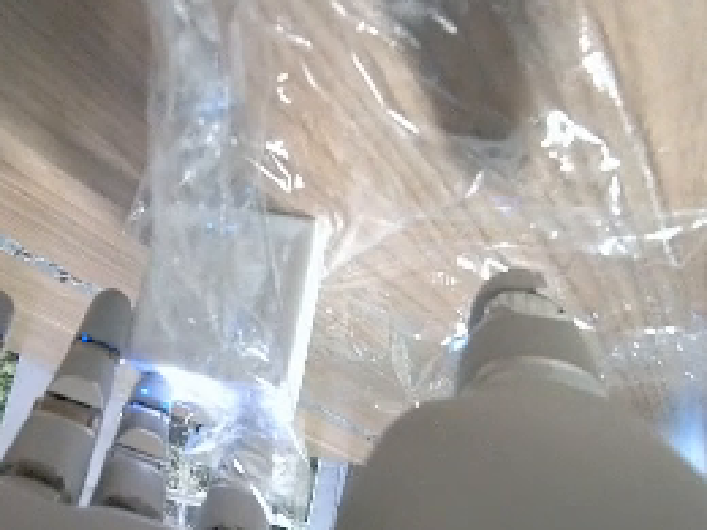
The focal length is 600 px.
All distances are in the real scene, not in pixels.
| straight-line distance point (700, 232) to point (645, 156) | 3.4 centimeters |
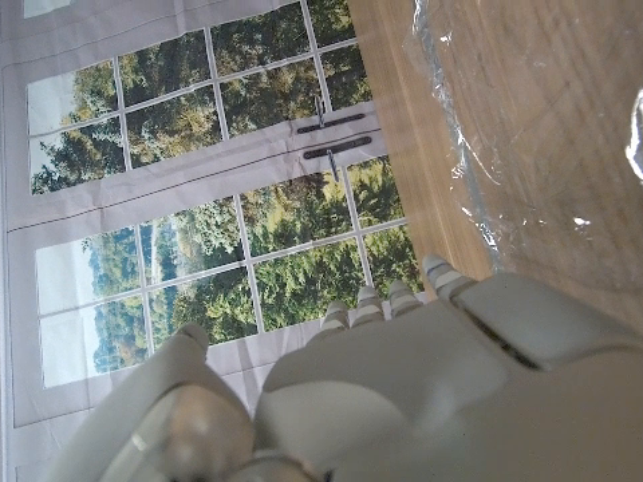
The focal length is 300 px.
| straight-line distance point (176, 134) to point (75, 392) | 46.0 centimeters |
